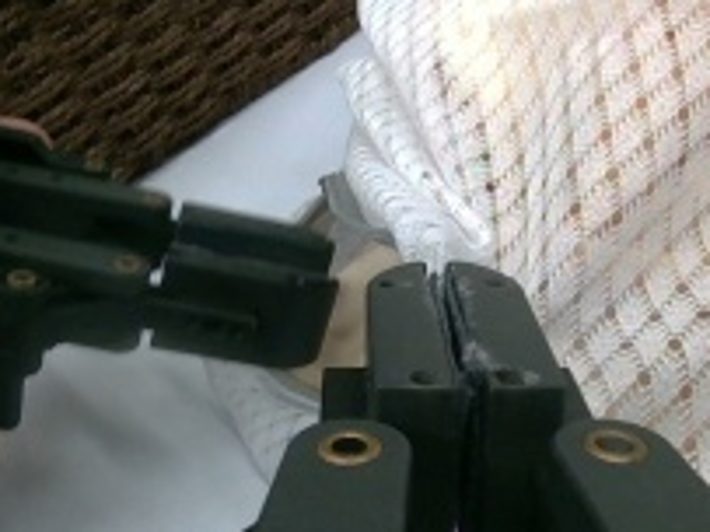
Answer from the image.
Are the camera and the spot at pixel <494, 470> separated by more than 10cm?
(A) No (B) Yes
A

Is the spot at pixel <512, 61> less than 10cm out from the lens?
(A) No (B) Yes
A

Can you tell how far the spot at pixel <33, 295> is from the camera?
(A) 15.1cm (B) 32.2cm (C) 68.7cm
A

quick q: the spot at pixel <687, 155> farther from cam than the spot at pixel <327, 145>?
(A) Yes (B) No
B

